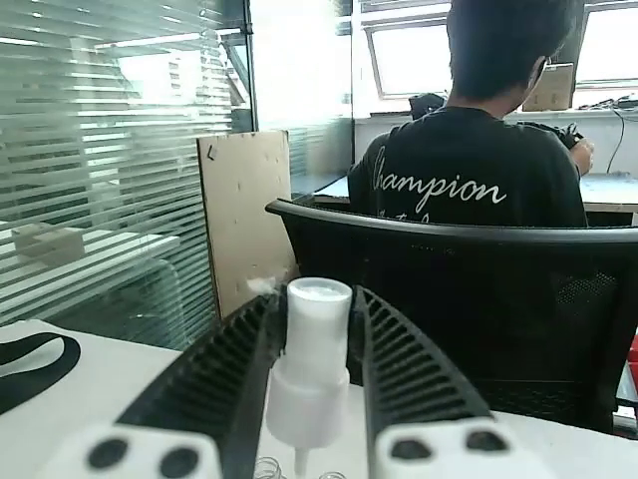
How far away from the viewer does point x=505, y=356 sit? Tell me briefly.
0.656 m, roughly.
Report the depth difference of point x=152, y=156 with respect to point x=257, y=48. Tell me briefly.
-0.407 m, approximately.
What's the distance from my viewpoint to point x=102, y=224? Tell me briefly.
Roughly 1.143 m.
